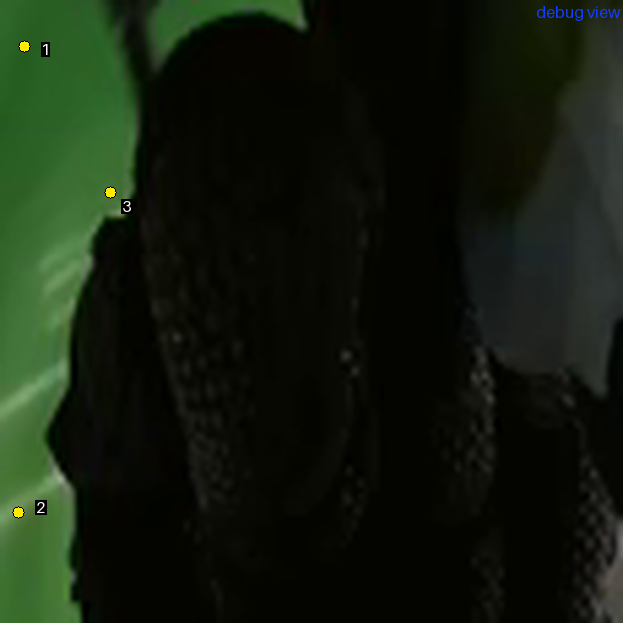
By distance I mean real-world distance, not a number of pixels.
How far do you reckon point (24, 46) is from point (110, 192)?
0.7 feet.
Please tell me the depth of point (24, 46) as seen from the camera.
3.8 feet.
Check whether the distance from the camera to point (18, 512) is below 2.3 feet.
Nope.
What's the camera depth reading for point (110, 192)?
4.1 feet.
